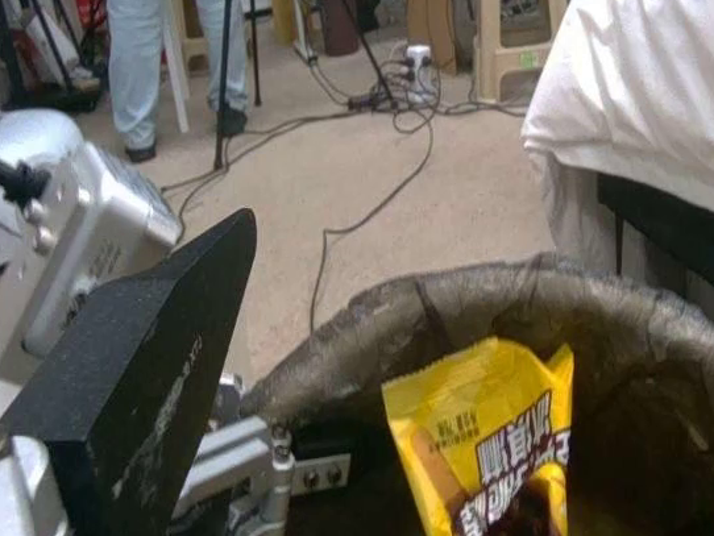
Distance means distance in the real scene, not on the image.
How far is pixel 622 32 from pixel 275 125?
5.386ft

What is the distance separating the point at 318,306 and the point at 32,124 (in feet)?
3.19

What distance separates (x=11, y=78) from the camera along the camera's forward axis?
107.92 inches

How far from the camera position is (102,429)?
0.08 m

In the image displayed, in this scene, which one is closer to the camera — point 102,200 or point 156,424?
point 156,424

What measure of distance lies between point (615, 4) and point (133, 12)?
5.728 ft

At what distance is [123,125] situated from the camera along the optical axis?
2184 millimetres

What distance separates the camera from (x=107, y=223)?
20.4cm

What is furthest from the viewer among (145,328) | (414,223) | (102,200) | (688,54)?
(414,223)

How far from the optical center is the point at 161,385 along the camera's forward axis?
0.320ft

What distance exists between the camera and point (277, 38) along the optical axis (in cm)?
311.5

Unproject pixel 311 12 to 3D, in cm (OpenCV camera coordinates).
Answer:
(-20.0, -88.4, 298.7)

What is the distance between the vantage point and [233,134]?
2.26 meters

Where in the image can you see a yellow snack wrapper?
[498,491]

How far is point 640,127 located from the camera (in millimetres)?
706

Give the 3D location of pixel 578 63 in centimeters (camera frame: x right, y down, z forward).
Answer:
(29.6, -20.3, 81.1)

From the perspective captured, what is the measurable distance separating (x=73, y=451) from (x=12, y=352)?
14.7 centimetres

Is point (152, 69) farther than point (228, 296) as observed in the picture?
Yes
